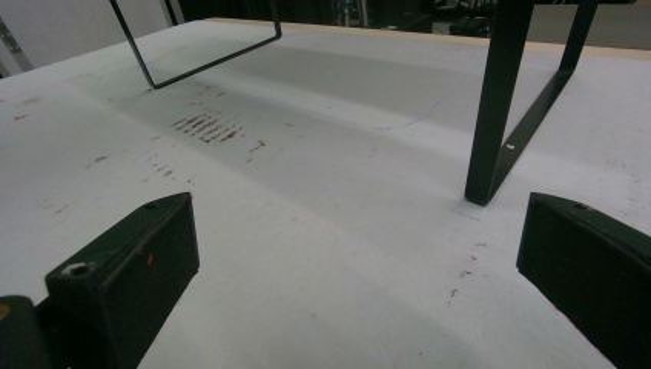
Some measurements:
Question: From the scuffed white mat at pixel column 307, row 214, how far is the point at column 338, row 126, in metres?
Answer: Somewhere around 0.095 m.

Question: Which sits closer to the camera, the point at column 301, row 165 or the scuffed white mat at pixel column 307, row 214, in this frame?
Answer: The closer one is the scuffed white mat at pixel column 307, row 214.

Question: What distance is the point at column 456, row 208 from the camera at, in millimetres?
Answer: Depth: 172 mm.

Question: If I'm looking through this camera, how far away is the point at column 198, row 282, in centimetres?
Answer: It's roughly 15.6 cm from the lens.

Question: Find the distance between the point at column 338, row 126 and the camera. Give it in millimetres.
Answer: Around 254 mm.

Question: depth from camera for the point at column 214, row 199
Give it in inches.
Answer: Looks like 8.1 in.

